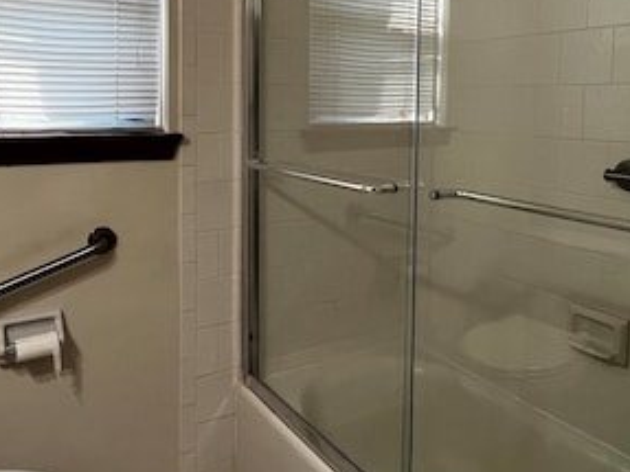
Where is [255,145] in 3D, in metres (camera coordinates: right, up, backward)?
(-0.19, 0.29, -1.80)

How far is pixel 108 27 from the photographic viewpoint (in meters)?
1.47

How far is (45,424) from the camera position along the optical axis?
1635 millimetres

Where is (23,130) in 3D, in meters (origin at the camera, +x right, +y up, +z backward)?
(-0.75, 0.27, -1.42)

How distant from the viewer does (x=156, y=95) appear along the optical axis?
1593 millimetres

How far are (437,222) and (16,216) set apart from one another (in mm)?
1249

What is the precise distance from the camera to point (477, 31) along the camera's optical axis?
1793 millimetres

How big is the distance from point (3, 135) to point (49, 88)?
16 cm

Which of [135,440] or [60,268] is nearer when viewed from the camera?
[60,268]

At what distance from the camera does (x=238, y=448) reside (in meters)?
1.97

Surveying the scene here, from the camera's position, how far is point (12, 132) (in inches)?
55.1

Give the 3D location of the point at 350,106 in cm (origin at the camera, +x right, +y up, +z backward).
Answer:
(11, 43, -184)

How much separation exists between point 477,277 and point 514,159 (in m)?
0.41

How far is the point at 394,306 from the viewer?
1.88 m

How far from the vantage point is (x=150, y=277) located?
1701mm

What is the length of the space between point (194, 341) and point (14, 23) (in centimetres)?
104

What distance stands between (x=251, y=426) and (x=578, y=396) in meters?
0.94

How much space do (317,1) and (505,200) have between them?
0.84 metres

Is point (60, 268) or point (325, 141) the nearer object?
point (60, 268)

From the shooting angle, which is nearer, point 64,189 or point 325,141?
point 64,189

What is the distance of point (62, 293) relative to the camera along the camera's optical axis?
1572 mm
